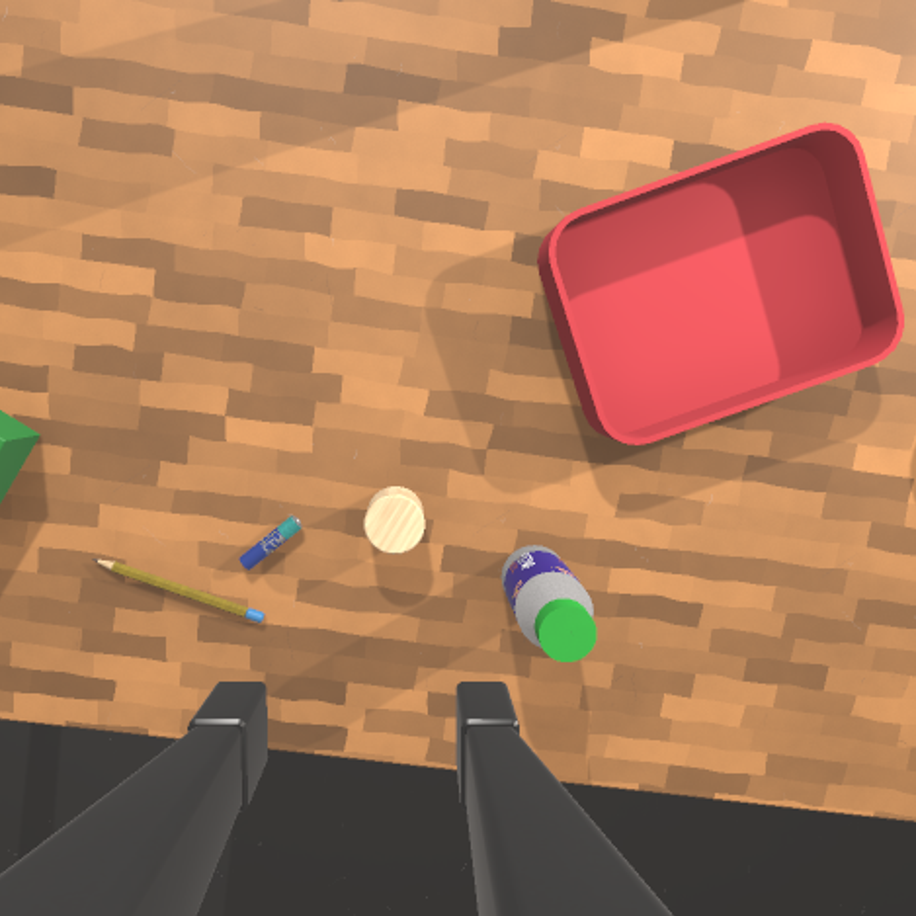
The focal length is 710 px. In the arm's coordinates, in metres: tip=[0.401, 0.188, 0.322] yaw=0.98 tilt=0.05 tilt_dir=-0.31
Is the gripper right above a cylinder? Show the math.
Cylinder: at (395, 520)
Spot straight below the gripper: (395, 467)
Offset right in the image ≈ 0.000 m
Offset up in the image ≈ -0.027 m
Image right, in the arm's axes = (cos(yaw), sin(yaw)) = (cos(0.98), sin(0.98)) = (0.557, 0.830)
Image up, in the arm's axes = (-sin(yaw), cos(yaw)) = (-0.830, 0.557)
Move = offset right × image right + offset up × image up = 0.000 × (0.557, 0.830) + (-0.027) × (-0.830, 0.557) = (0.022, -0.015) m
Target = tip + move = (0.401, 0.188) + (0.022, -0.015) = (0.423, 0.173) m
Length of the move = √(0.022² + (-0.015)²) = 0.027 m
Lined up (within 0.02 m)? 0.027 ≥ 0.02, so no
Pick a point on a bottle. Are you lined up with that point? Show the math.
Bottle: at (549, 604)
Spot straight below the gripper: (395, 467)
Offset right in the image ≈ 0.082 m
Offset up in the image ≈ -0.061 m
Image right, in the arm's axes = (cos(yaw), sin(yaw)) = (cos(0.98), sin(0.98)) = (0.557, 0.830)
Image up, in the arm's axes = (-sin(yaw), cos(yaw)) = (-0.830, 0.557)
Move = offset right × image right + offset up × image up = 0.082 × (0.557, 0.830) + (-0.061) × (-0.830, 0.557) = (0.096, 0.034) m
Target = tip + move = (0.401, 0.188) + (0.096, 0.034) = (0.497, 0.222) m
Length of the move = √(0.096² + 0.034²) = 0.102 m
Lined up (within 0.02 m)? 0.102 ≥ 0.02, so no
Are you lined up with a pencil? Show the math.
Pencil: at (184, 590)
Spot straight below the gripper: (395, 467)
Offset right in the image ≈ -0.136 m
Offset up in the image ≈ -0.079 m
Image right, in the arm's axes = (cos(yaw), sin(yaw)) = (cos(0.98), sin(0.98)) = (0.557, 0.830)
Image up, in the arm's axes = (-sin(yaw), cos(yaw)) = (-0.830, 0.557)
Move = offset right × image right + offset up × image up = -0.136 × (0.557, 0.830) + (-0.079) × (-0.830, 0.557) = (-0.010, -0.157) m
Target = tip + move = (0.401, 0.188) + (-0.010, -0.157) = (0.391, 0.031) m
Length of the move = √((-0.010)² + (-0.157)²) = 0.157 m
Lined up (within 0.02 m)? 0.157 ≥ 0.02, so no
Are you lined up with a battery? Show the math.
Battery: at (270, 541)
Spot straight below the gripper: (395, 467)
Offset right in the image ≈ -0.080 m
Offset up in the image ≈ -0.046 m
Image right, in the arm's axes = (cos(yaw), sin(yaw)) = (cos(0.98), sin(0.98)) = (0.557, 0.830)
Image up, in the arm's axes = (-sin(yaw), cos(yaw)) = (-0.830, 0.557)
Move = offset right × image right + offset up × image up = -0.080 × (0.557, 0.830) + (-0.046) × (-0.830, 0.557) = (-0.006, -0.092) m
Target = tip + move = (0.401, 0.188) + (-0.006, -0.092) = (0.395, 0.096) m
Length of the move = √((-0.006)² + (-0.092)²) = 0.092 m
Lined up (within 0.02 m)? 0.092 ≥ 0.02, so no
